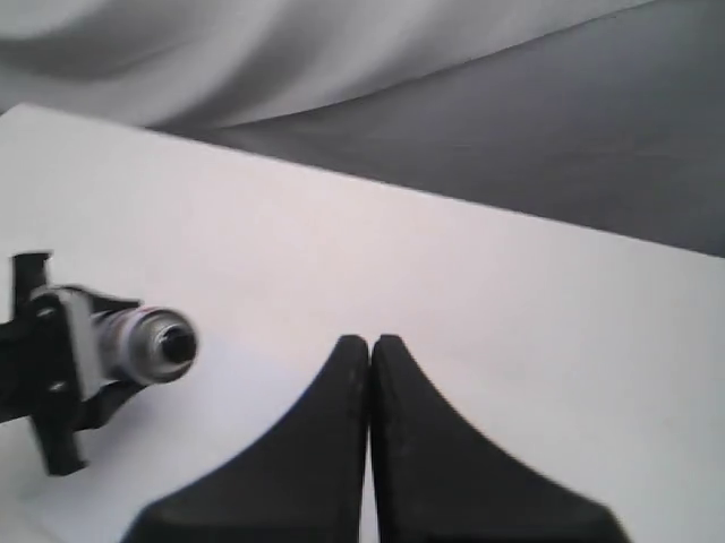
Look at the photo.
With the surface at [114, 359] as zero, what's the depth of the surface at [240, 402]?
4 in
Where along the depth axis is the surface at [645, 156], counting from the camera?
33 in
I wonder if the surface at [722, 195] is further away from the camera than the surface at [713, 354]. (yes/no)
Yes
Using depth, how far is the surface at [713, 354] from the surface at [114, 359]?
20 in
